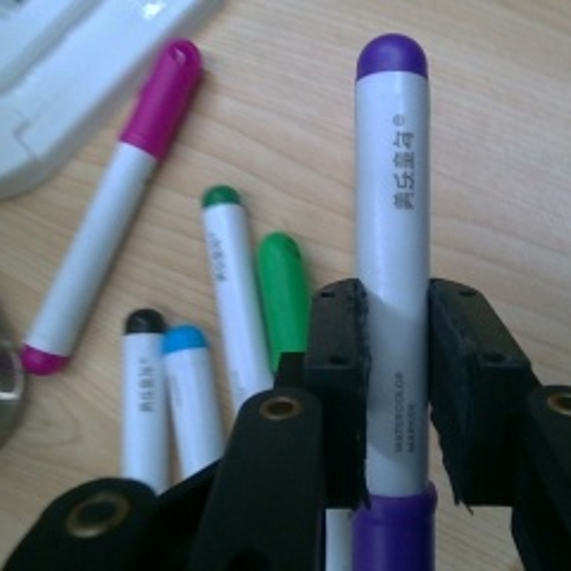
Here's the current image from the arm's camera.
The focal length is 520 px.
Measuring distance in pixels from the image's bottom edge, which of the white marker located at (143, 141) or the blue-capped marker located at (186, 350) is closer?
the blue-capped marker
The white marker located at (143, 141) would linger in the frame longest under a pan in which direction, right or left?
left
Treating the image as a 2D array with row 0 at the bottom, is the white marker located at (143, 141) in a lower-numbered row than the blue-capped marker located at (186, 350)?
no
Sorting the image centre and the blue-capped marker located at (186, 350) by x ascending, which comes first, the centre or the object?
the object
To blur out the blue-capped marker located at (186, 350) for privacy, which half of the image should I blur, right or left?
left
